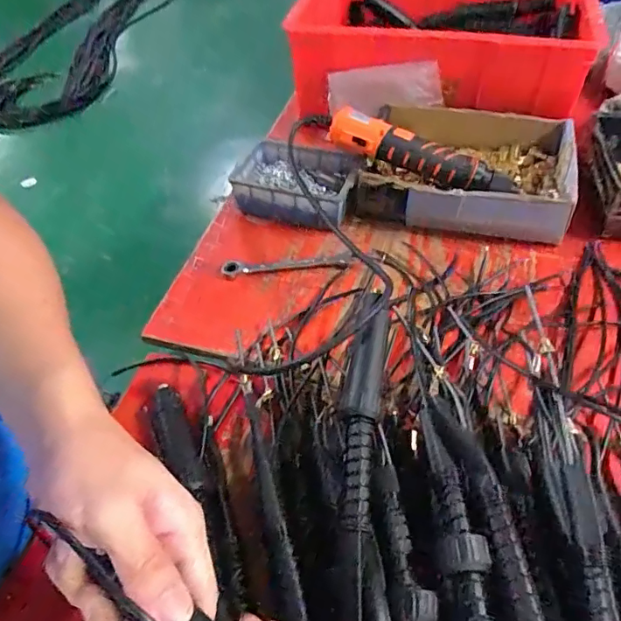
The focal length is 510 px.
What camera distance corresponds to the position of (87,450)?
0.894ft

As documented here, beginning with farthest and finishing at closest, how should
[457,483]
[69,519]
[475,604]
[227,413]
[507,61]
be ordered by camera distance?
[507,61]
[227,413]
[457,483]
[475,604]
[69,519]

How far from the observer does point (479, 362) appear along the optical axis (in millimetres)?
427

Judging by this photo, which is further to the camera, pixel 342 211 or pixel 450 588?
pixel 342 211

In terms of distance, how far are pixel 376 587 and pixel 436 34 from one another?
2.078 feet

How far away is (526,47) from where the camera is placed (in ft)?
2.04

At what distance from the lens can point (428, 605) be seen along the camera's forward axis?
0.29 m

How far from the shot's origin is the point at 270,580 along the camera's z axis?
34.2cm

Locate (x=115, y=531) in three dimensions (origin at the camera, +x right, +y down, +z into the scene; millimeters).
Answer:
(-96, 108, 250)

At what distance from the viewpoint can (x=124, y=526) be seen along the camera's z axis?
25.1 centimetres

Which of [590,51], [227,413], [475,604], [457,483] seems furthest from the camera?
[590,51]

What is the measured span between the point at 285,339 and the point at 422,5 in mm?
691

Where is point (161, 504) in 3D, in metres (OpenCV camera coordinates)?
(-0.080, 0.104, 0.274)

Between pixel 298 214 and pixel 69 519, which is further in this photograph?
pixel 298 214

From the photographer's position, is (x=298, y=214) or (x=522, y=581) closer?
(x=522, y=581)

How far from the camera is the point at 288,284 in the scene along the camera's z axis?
0.57 metres

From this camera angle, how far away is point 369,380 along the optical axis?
0.38 meters

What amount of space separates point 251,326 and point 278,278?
77 mm

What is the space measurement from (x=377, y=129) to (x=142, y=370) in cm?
37.5

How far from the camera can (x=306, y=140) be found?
2.122 feet

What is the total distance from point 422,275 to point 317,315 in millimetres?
126

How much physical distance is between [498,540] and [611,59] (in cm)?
74.9

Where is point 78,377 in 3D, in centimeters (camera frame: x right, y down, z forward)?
(-14.5, 4.2, 31.9)
